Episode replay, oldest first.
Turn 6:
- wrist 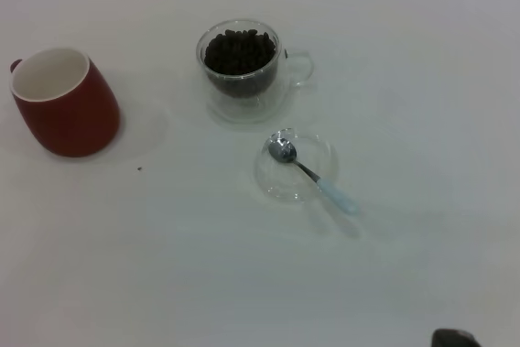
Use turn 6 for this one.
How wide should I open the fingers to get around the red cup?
9.0 centimeters.
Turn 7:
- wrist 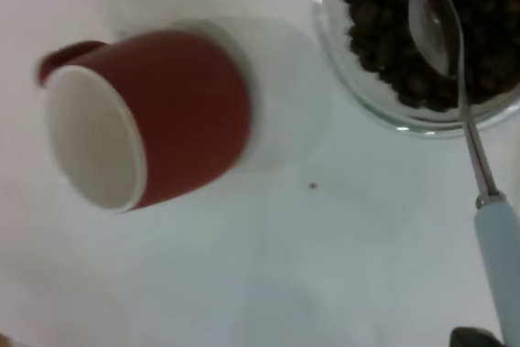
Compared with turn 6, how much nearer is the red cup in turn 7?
27.2 centimeters.
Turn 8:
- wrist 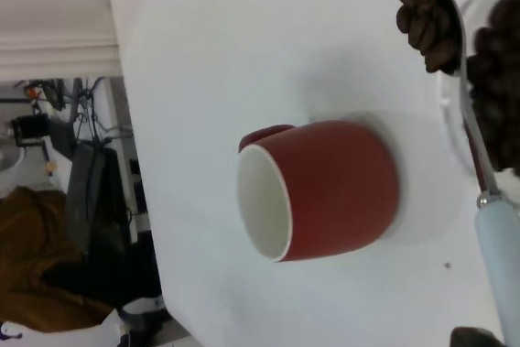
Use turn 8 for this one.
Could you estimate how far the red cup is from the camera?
33.7 centimeters.
